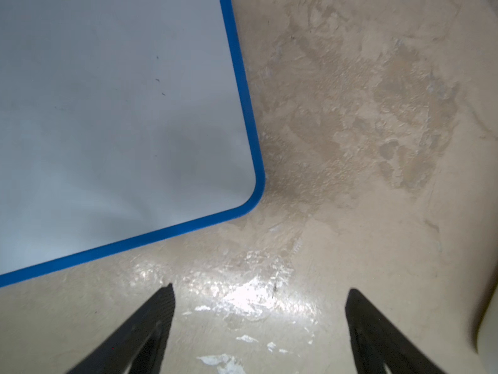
the blue-edged whiteboard located at [115, 148] less than 7 cm from the end effector fingertips
Yes or no?
No.
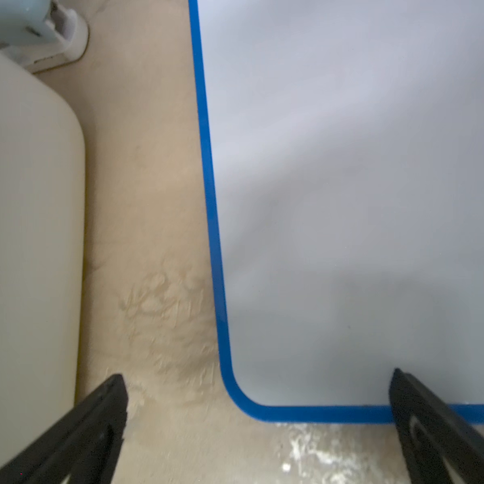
the blue-edged whiteboard located at [427, 142] less than 20 cm from the end effector fingertips
Yes or no?
Yes.
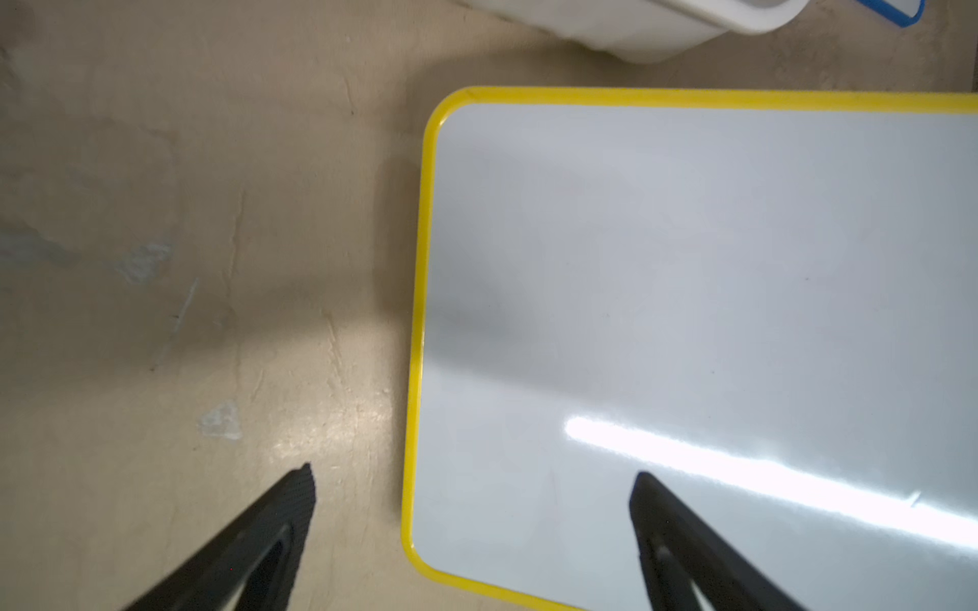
the yellow-rimmed whiteboard located at [698, 283] less than 20 cm from the end effector fingertips
Yes or no?
Yes.
